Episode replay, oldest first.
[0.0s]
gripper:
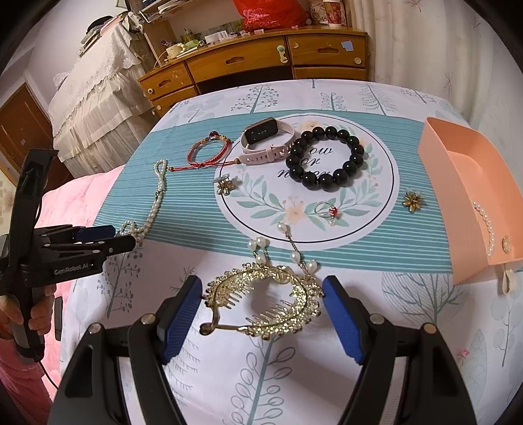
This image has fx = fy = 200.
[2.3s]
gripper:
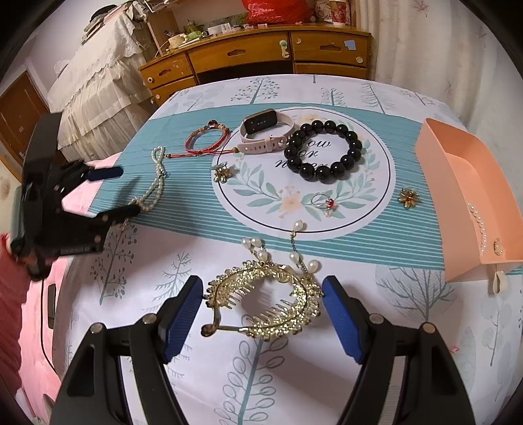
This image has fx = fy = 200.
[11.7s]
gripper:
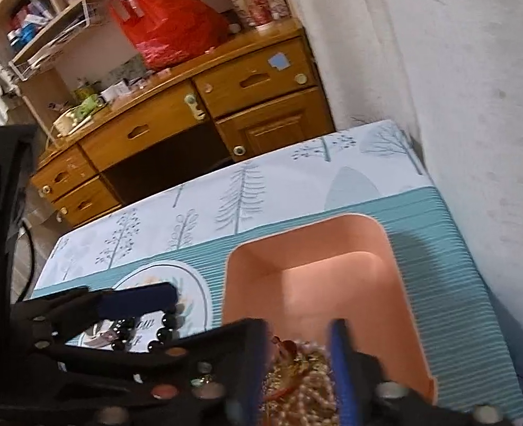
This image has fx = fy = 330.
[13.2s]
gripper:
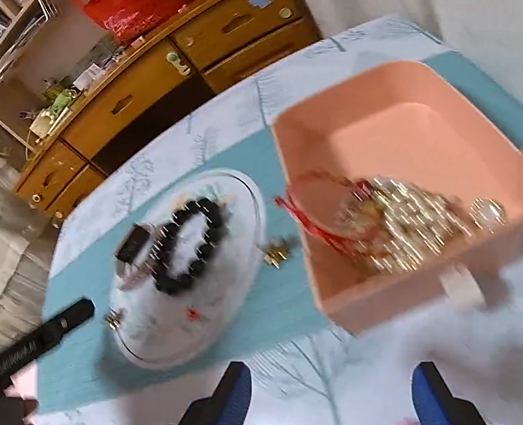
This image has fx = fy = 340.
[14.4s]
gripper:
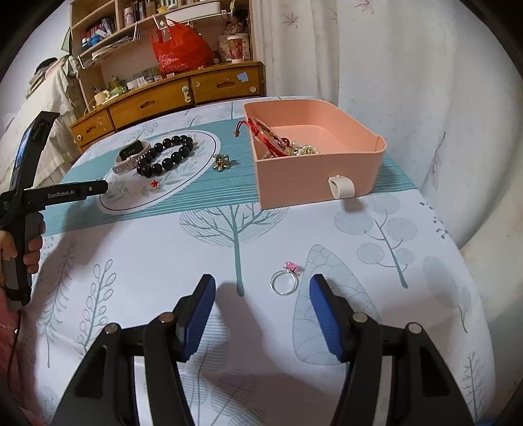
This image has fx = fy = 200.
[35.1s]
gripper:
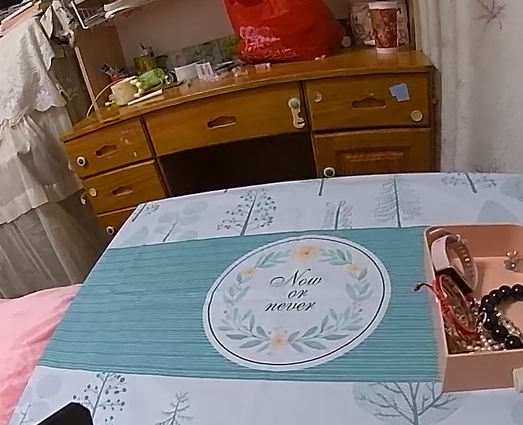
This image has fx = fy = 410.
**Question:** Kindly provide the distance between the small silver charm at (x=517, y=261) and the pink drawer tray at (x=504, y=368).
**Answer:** ~6.3 inches

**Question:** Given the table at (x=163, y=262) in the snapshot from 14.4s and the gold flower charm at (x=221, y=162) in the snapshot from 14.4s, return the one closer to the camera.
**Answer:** the table

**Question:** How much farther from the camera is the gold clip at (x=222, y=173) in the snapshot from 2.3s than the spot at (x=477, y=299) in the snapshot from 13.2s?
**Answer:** 3.0 inches

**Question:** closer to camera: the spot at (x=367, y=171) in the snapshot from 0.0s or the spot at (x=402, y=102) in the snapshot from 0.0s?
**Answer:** the spot at (x=367, y=171) in the snapshot from 0.0s

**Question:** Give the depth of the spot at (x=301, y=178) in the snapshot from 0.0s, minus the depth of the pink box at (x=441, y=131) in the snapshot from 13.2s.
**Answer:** -1.7 inches

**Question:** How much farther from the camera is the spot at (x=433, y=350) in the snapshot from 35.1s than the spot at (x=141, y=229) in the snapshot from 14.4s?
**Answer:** 5.9 inches

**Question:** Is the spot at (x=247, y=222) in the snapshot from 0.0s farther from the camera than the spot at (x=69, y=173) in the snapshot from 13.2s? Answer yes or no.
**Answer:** no

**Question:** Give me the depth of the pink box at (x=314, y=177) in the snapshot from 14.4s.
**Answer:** ~6.0 inches

